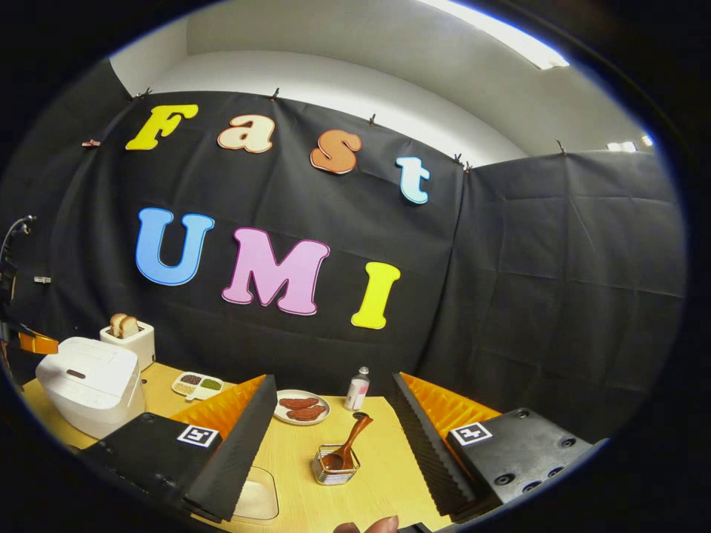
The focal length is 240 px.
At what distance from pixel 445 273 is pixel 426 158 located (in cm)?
72.2

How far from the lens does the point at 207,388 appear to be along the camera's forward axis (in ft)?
1.82

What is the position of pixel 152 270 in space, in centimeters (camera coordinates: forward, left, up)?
(63.3, 73.6, -1.2)

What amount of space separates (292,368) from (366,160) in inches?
41.94

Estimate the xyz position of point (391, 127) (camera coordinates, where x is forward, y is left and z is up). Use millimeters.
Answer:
(1156, -231, 917)

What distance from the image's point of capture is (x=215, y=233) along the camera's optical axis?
73.6 cm

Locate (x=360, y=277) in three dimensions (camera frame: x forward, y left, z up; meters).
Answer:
(0.943, -0.020, -0.048)

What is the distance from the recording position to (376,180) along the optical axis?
1.01 metres

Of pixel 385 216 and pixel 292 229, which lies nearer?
pixel 292 229

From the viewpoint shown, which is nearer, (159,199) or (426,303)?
(159,199)

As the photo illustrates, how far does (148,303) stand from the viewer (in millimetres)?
631

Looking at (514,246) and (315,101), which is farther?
(315,101)

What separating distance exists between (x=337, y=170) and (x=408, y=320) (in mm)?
804

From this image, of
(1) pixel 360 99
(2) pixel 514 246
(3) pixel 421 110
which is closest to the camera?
(2) pixel 514 246

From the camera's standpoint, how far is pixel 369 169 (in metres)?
1.00

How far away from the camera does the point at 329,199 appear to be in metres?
0.91

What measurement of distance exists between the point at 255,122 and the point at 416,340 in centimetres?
133.2

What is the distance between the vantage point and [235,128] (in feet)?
2.43

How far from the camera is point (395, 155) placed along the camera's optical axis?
3.528 feet

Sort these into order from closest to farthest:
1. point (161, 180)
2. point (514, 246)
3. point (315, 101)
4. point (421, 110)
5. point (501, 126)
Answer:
1. point (161, 180)
2. point (514, 246)
3. point (315, 101)
4. point (421, 110)
5. point (501, 126)

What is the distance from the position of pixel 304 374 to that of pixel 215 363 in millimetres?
359

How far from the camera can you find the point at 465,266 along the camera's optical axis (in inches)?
41.69

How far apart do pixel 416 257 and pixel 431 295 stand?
0.719 feet
